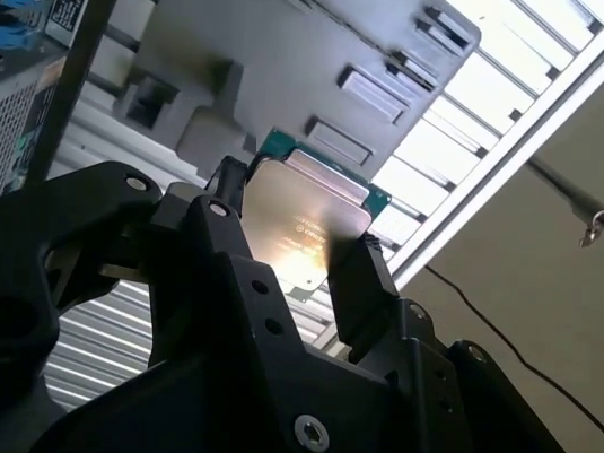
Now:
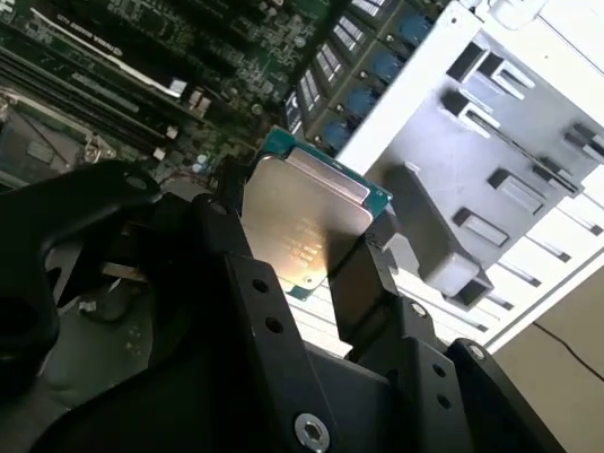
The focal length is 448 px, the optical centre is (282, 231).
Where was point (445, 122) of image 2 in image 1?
[270, 4]
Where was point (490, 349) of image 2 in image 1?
hidden
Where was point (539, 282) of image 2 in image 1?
[425, 218]
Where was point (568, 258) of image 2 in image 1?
[454, 187]
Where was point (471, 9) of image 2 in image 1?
out of view
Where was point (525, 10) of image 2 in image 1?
out of view
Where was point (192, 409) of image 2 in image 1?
on the gripper
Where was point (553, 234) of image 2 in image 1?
[429, 155]
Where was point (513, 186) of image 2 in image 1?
[363, 88]
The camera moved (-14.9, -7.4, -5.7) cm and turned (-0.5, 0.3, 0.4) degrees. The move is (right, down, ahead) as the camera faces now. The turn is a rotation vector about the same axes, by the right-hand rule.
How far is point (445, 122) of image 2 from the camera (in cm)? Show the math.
In image 1: (270, 4)
Lens distortion: small
Corrected for the turn = (270, 4) rotated by (0.5, -0.3, -0.4) degrees = (266, -1)
Parallax in x = 266 - 445 = -179 px
Pixels from centre = 266 - 282 = -16 px
Depth = (focal length * move right - pixels from centre * move ahead) / parallax = (448 * (-14.9) - (-16) * (-5.7)) / (-179) = (-6675.2 - 91.2) / (-179) = -6766.4 / (-179) = 37.8 cm
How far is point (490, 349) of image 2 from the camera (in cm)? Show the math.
In image 1: hidden, so can't triangulate
Depth by eye: about 54.1 cm
